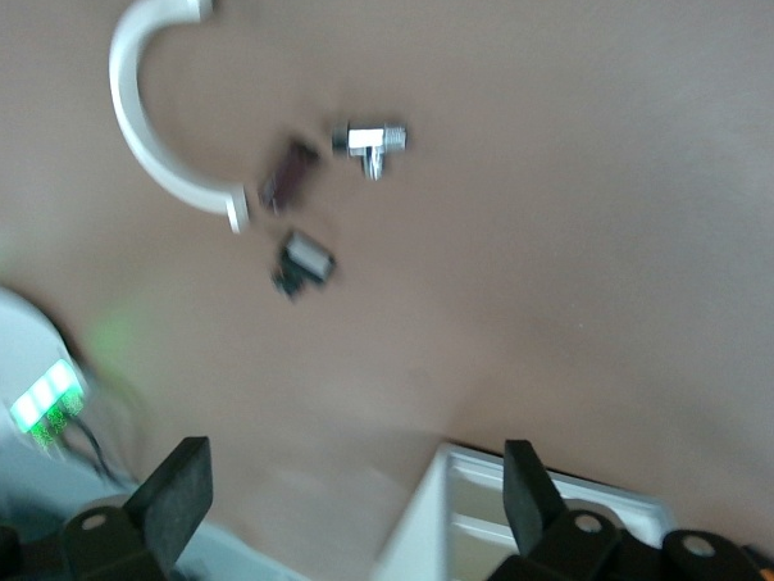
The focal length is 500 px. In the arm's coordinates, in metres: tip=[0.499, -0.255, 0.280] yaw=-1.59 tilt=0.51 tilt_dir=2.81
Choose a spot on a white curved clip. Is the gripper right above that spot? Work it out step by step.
White curved clip: pixel (183, 3)
Spot straight below the gripper: (433, 164)
Offset right in the image ~ -0.181 m
Offset up in the image ~ 0.119 m
Image right, in the arm's axes = (cos(yaw), sin(yaw)) = (cos(-1.59), sin(-1.59)) = (-0.019, -1.000)
Image up, in the arm's axes = (-sin(yaw), cos(yaw)) = (1.000, -0.019)
Move = offset right * image right + offset up * image up = -0.181 * (-0.019, -1.000) + 0.119 * (1.000, -0.019) = (0.122, 0.179) m
Target = tip + move = (0.499, -0.255) + (0.122, 0.179) = (0.621, -0.076) m
Distance to move = sqrt(0.122**2 + 0.179**2) = 0.217 m
Lined up (within 0.02 m)? 0.217 >= 0.02, so no
